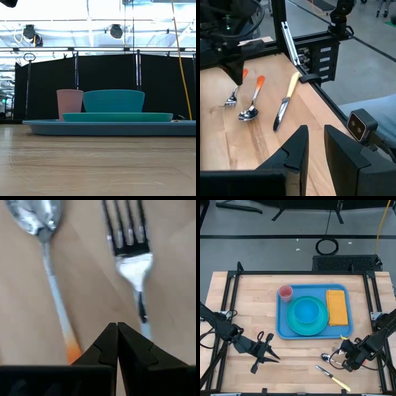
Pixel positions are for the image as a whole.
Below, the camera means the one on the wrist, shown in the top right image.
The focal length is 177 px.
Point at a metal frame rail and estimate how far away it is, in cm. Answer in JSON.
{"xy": [291, 44], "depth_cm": 56.3}
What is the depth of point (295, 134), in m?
0.090
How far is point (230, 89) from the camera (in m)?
0.473
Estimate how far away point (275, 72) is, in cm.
52.5
